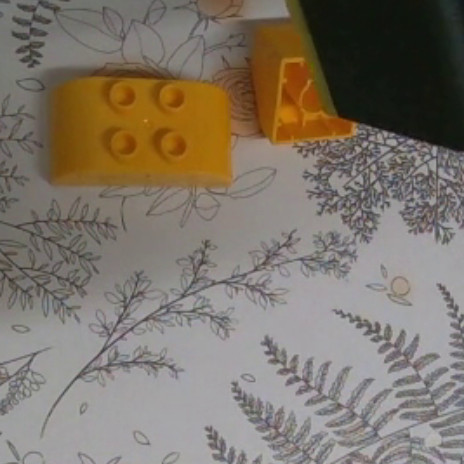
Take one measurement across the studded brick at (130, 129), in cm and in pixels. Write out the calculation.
Physical size ≈ 6.2 cm
Endpoints: (49, 129), (232, 129)
Size in the image = 232 − 49 = 183 px
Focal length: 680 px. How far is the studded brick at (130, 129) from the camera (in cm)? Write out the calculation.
Distance from the camera = focal length × physical size / size in the image = 680 × 6.2 / 183 = 23.0 cm
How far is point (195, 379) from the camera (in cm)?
23.7
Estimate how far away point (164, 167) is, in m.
0.221
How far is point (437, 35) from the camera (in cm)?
11.5
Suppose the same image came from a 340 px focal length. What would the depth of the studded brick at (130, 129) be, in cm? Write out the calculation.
Distance from the camera = focal length × physical size / size in the image = 340 × 6.2 / 183 = 11.5 cm
